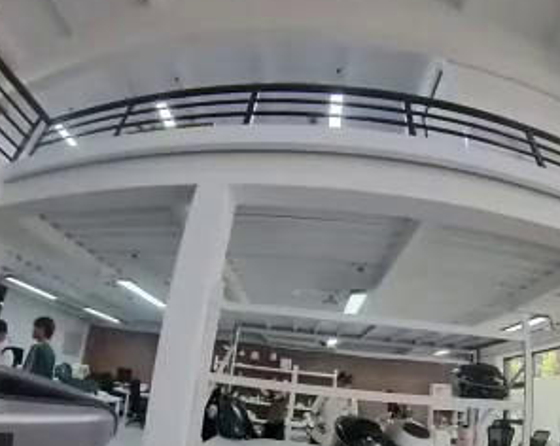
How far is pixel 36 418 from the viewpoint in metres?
0.081

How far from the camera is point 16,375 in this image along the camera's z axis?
115 mm

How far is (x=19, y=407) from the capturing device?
0.080 m

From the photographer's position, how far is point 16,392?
109 millimetres

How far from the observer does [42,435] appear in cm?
7.9
